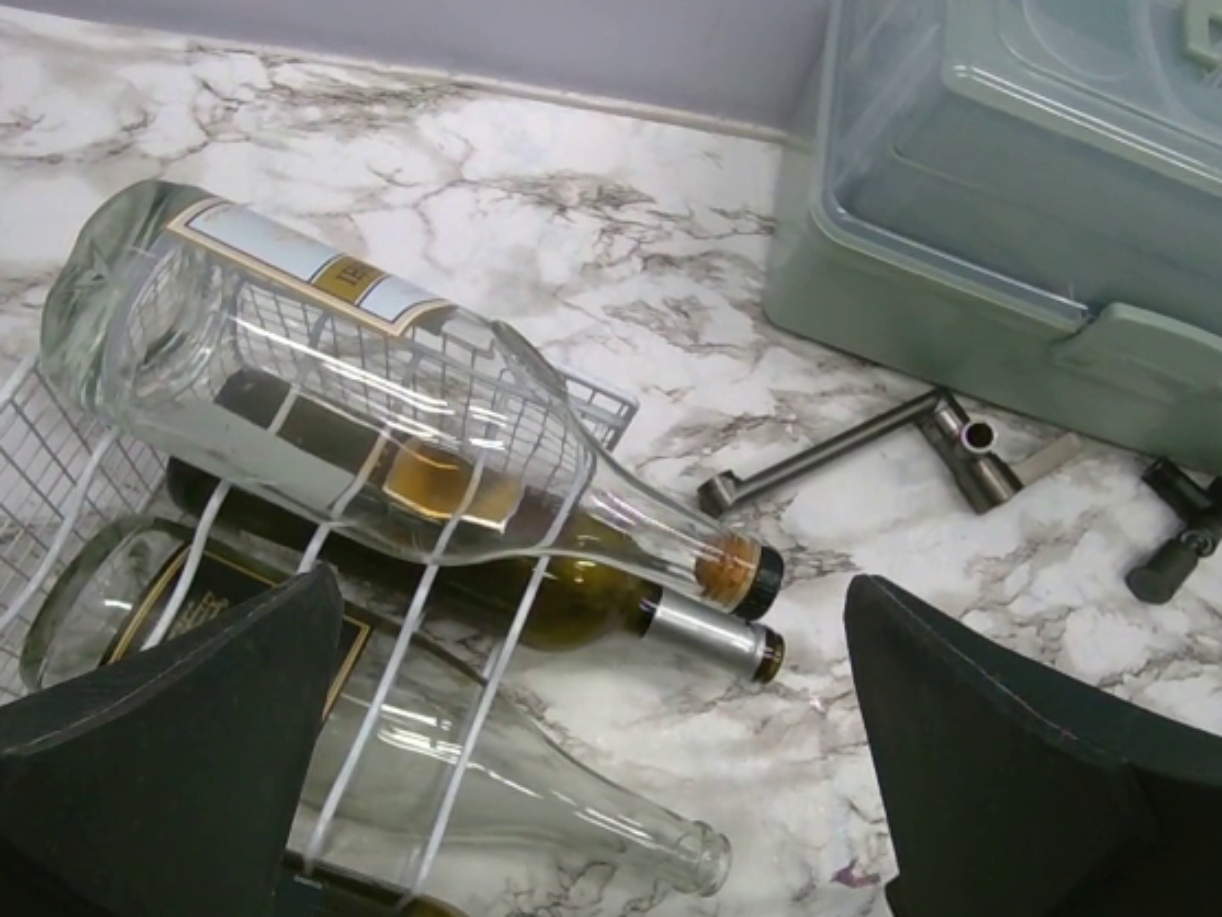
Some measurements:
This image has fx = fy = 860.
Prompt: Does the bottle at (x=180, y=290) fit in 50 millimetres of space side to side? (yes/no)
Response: No.

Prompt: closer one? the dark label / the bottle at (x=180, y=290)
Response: The bottle.

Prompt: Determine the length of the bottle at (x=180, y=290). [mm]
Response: Around 251 millimetres.

